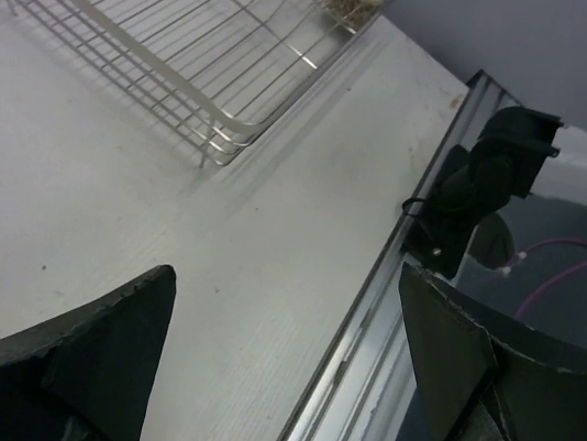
1. How far does the camera sit from pixel 370,294? [inches]
Around 17.5 inches
2. Which has the larger distance to the camera, pixel 261,335 or pixel 361,164?
Pixel 361,164
3. From the viewpoint of this shot, is pixel 360,438 under 30 inches away? (yes/no)
Yes
4. Report the depth value at pixel 256,351. [inches]
Around 14.8 inches
